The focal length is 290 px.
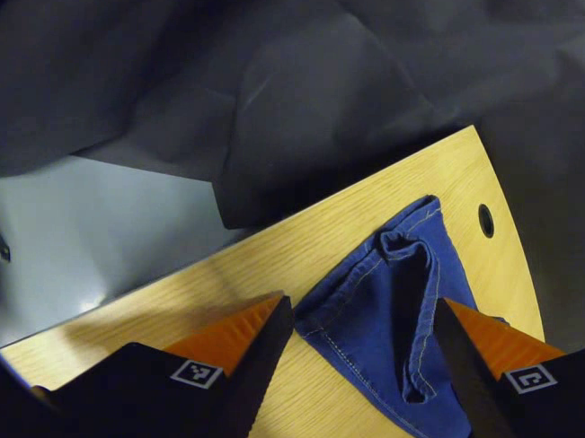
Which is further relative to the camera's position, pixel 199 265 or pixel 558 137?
pixel 558 137

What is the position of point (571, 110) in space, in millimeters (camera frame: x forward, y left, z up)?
(255, -426, 185)

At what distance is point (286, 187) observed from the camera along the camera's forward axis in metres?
0.73

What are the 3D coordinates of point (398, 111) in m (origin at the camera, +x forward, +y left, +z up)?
(0.470, -0.190, 0.226)

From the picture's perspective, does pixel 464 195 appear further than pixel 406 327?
Yes

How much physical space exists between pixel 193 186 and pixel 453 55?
0.82 meters

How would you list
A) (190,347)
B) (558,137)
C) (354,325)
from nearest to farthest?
1. (190,347)
2. (354,325)
3. (558,137)

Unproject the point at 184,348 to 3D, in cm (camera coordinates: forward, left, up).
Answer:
(10.2, 4.8, -6.0)

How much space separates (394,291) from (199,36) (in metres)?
0.53

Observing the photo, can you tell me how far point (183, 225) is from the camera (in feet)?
2.81

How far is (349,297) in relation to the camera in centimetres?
17.7

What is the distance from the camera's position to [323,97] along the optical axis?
49.6 centimetres

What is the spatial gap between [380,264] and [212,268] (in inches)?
4.48

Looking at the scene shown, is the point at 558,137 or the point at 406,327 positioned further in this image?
the point at 558,137

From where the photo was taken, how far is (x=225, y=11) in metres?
0.35

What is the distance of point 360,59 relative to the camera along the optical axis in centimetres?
41.3

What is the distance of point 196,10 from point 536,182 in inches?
26.67

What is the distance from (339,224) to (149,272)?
75.7 cm

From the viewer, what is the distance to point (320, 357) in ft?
0.53

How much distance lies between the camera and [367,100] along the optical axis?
0.47 metres

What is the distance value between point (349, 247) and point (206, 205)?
78.3cm

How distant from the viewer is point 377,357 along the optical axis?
0.552ft

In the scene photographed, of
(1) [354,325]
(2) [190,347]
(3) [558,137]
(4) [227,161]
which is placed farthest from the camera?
(4) [227,161]
